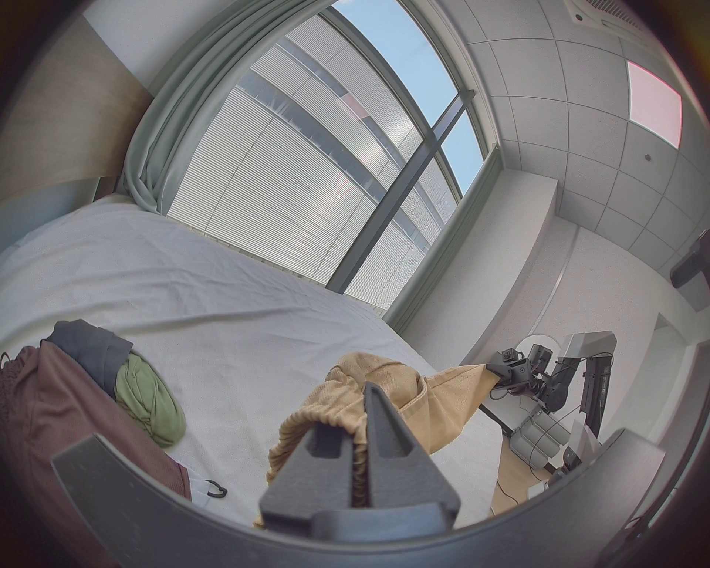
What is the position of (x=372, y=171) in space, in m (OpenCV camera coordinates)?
(0.142, -0.861, 1.331)

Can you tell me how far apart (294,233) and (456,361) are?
1.948m

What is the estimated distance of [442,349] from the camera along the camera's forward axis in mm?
1905

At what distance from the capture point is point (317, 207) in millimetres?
1232

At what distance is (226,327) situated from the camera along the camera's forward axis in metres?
0.433

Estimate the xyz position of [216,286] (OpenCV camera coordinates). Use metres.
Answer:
(-0.455, 0.007, 0.555)

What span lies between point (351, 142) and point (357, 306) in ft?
3.982

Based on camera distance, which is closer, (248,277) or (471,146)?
(248,277)

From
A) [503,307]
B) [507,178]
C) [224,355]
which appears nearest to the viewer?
[224,355]

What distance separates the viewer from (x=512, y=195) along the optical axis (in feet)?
6.035

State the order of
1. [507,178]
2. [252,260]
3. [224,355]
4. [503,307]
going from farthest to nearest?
[507,178], [503,307], [252,260], [224,355]

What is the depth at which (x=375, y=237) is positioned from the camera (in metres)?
1.501

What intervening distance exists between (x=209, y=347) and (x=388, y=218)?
145.0cm

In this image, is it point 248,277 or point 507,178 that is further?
point 507,178

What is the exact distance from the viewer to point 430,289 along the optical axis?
2.138 meters

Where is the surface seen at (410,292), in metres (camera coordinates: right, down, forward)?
(0.588, 0.088, 1.944)

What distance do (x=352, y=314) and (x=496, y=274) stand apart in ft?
5.428

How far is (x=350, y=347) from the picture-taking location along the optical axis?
2.570ft

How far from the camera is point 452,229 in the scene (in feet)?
6.162

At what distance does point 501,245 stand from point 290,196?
2.188 meters

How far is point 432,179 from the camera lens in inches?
64.37

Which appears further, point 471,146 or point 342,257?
point 471,146

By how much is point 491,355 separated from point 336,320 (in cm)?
220.7
